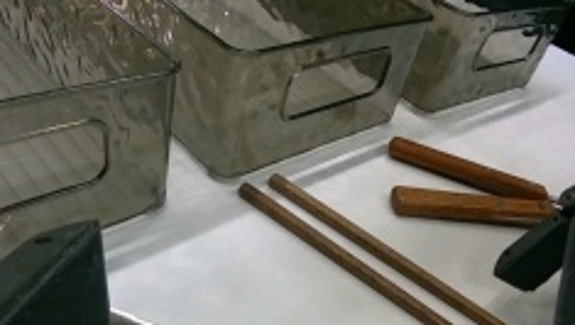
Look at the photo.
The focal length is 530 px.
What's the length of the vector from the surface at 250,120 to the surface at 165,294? ~3.8 inches
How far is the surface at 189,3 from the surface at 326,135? The distance is about 8.7 inches.
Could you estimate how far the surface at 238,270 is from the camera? 9.3 inches, roughly.
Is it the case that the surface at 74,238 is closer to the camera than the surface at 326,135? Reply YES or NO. YES
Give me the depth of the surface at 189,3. That's 18.6 inches.
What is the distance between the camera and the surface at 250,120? It's 10.6 inches away.
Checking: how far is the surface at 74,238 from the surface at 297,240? ~7.2 inches
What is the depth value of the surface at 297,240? 10.3 inches.
